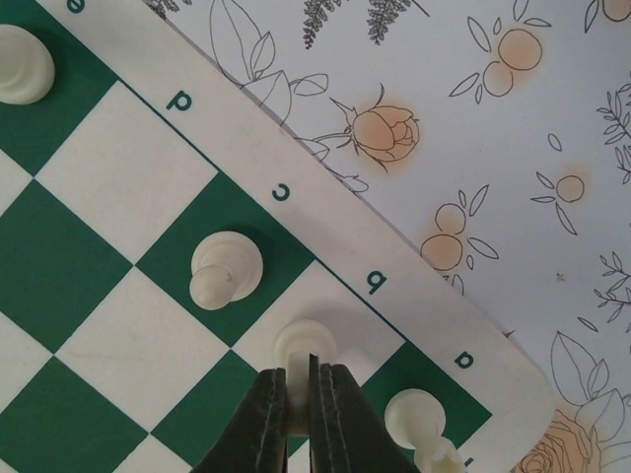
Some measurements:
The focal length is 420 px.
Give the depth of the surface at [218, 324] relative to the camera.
Somewhere near 12.3 cm.
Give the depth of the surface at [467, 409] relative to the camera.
Somewhere near 13.2 cm.
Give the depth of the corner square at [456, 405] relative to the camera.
Somewhere near 13.1 cm.
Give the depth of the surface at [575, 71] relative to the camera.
Somewhere near 12.4 cm.
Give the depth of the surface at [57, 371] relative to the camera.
Somewhere near 12.1 cm.
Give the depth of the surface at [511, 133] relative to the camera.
Somewhere near 12.5 cm.
